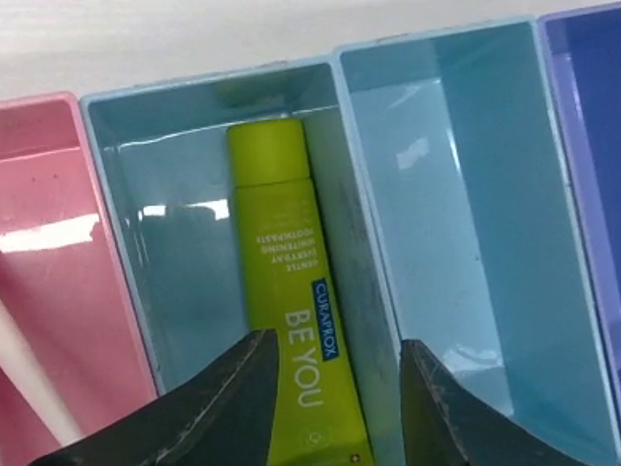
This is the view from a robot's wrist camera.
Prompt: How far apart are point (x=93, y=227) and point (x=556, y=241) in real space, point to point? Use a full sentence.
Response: The vector from point (x=93, y=227) to point (x=556, y=241) has a length of 17.0 cm.

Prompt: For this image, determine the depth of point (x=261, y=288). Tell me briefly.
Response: Looking through the camera, point (x=261, y=288) is about 23.1 cm away.

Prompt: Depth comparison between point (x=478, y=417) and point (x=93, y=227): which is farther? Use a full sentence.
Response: In terms of distance to the camera, between point (x=478, y=417) and point (x=93, y=227) the larger belongs to point (x=93, y=227).

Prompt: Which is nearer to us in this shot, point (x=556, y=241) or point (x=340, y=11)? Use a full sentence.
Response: Of point (x=556, y=241) and point (x=340, y=11), the one in front from the camera's view is point (x=556, y=241).

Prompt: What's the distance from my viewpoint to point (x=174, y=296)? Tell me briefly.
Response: The z-distance from the camera to point (x=174, y=296) is 24.5 cm.

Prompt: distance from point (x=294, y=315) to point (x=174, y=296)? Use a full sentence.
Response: A string stretched from point (x=294, y=315) to point (x=174, y=296) would measure 4.9 cm.

